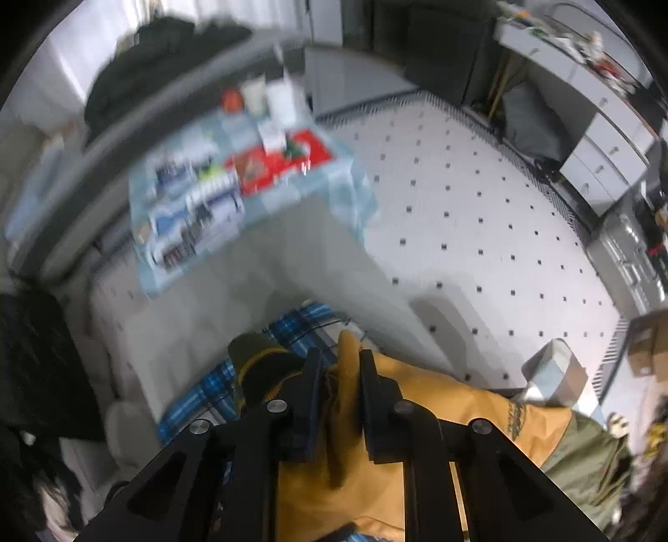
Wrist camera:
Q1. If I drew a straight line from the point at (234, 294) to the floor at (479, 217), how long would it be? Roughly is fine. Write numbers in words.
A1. Nine hundred fifty-four millimetres.

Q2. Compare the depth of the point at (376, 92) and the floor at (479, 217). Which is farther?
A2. The point at (376, 92).

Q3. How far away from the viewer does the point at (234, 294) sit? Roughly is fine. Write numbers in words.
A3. Three hundred seven millimetres.

